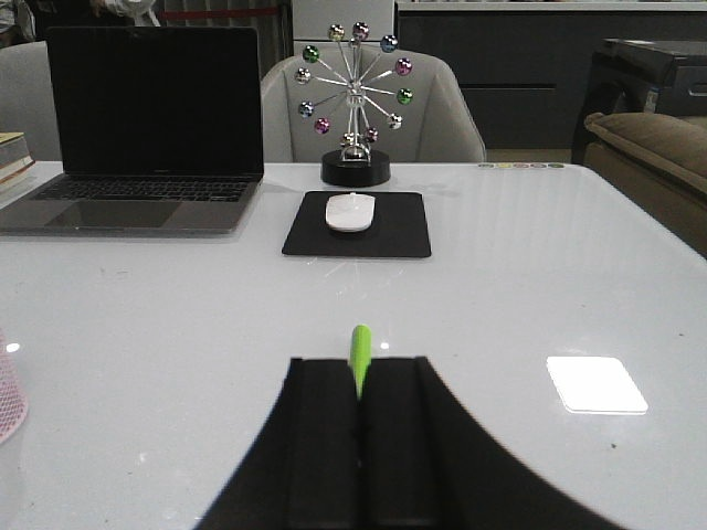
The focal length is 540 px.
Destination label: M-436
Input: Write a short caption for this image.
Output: Gripper over a white table
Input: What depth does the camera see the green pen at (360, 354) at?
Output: approximately 16.2 inches
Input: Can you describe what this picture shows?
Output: A dark gripper points at a thin bright green object on a white table, with an open laptop, a white mouse on a black mat and a decoration of colourful shiny balls further back.
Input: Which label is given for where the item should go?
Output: The item should go to M-436.
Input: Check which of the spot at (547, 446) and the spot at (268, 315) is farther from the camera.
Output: the spot at (268, 315)
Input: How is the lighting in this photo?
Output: Bright, with reflections on the tabletop
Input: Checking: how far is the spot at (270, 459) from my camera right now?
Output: approximately 3.3 inches
